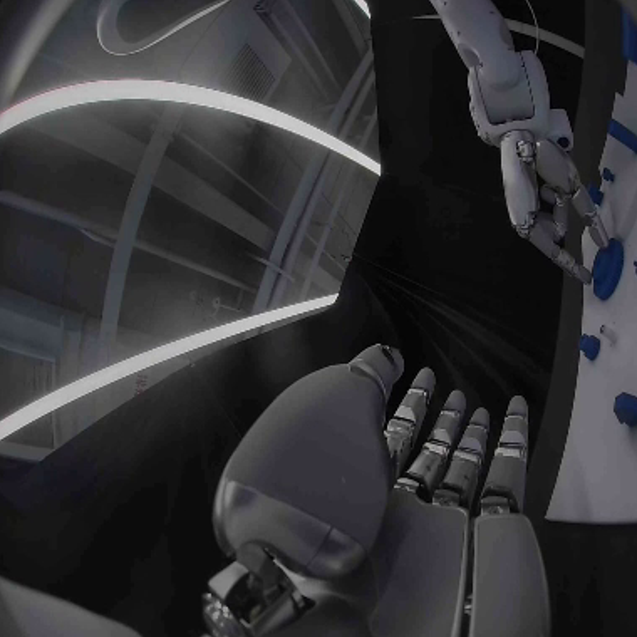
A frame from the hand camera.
How do the spot at [441, 334] and the spot at [257, 230] compare, which is closer to the camera?
[A] the spot at [441, 334] [B] the spot at [257, 230]
[A]
Range to the spot at [438, 242]?
[A] 0.67 meters [B] 0.37 meters [C] 1.21 meters
[C]
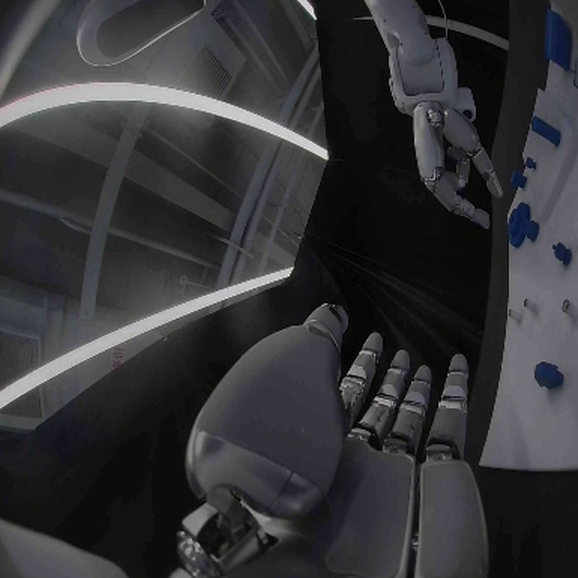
How do the spot at [171, 197] and the spot at [428, 233] compare, which is closer to the camera?
[A] the spot at [171, 197] [B] the spot at [428, 233]
[B]
Range to the spot at [189, 243]?
[A] 3.22 meters [B] 2.30 meters [C] 1.17 meters [D] 1.64 meters
[B]
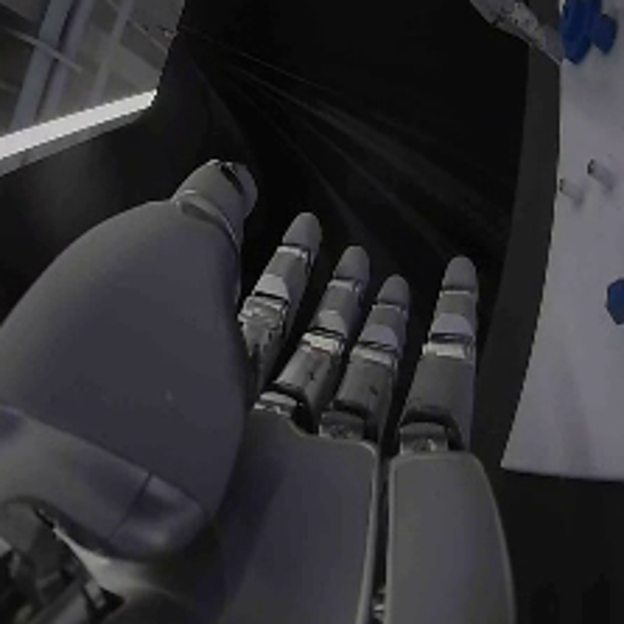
How do the spot at [4, 18] and the spot at [325, 160] compare, which is closer to the camera?
[A] the spot at [325, 160] [B] the spot at [4, 18]
[A]
Range to the spot at [174, 85]?
[A] 0.32 meters [B] 0.63 meters [C] 1.24 meters
[C]
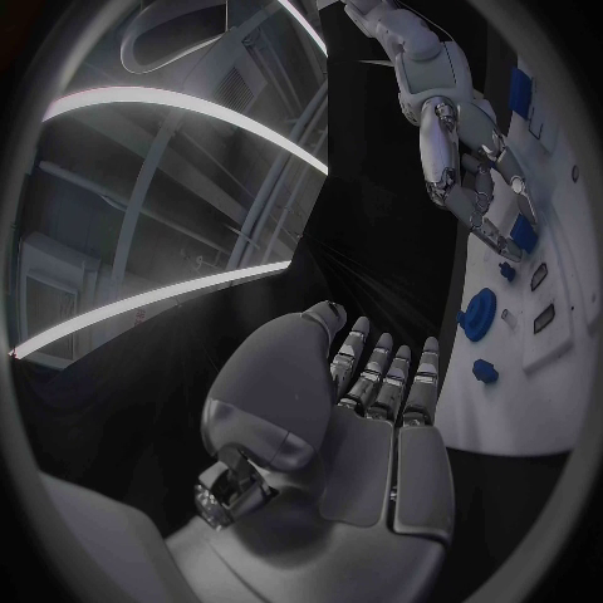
How do the spot at [231, 259] and the spot at [325, 192] compare, which is closer to the camera?
[A] the spot at [325, 192] [B] the spot at [231, 259]
[A]
Range to the spot at [222, 127]?
[A] 1.64 meters [B] 0.75 meters
[A]
